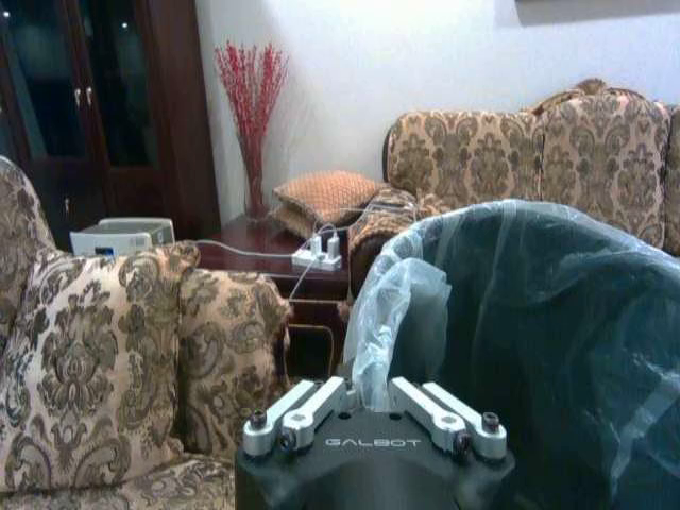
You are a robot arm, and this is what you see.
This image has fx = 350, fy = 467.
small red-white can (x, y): not in this picture
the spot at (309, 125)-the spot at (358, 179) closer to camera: the spot at (358, 179)
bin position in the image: (530, 340)
